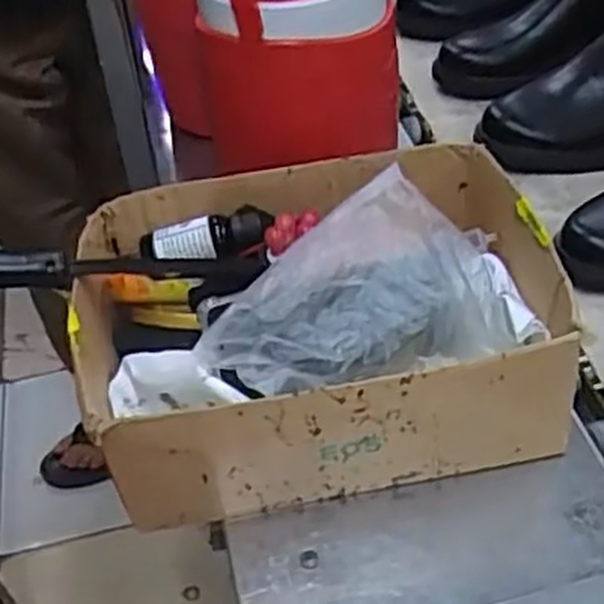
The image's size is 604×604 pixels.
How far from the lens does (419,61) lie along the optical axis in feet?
2.996

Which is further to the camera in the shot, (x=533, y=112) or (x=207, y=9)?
(x=533, y=112)

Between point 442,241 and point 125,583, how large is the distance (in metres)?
1.003

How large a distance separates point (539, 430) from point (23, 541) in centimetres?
107.3

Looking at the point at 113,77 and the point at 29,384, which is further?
the point at 29,384

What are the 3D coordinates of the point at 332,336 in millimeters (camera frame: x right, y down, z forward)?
(16, 19, 479)

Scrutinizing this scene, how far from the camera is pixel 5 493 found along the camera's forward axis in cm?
147.0

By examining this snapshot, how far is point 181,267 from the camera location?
1.826 ft

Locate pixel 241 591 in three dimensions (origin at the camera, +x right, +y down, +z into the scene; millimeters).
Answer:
(-33, 159, 479)

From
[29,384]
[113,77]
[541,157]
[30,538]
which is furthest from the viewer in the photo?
[29,384]

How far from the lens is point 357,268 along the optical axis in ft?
1.599

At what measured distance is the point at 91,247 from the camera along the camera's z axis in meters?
0.571

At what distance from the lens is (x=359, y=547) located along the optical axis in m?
0.499

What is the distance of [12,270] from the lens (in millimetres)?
512

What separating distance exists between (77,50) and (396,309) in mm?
751

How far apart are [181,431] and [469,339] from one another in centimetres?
17.1

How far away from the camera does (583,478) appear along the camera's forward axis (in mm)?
513

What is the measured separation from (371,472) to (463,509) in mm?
62

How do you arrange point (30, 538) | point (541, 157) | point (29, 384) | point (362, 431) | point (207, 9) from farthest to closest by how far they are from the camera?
point (29, 384) > point (30, 538) > point (541, 157) > point (207, 9) > point (362, 431)

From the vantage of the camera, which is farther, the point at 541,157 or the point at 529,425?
the point at 541,157

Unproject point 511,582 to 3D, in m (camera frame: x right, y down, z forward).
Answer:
(0.114, 0.152, 0.470)

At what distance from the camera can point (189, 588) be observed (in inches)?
51.11

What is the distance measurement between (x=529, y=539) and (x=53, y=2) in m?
0.832
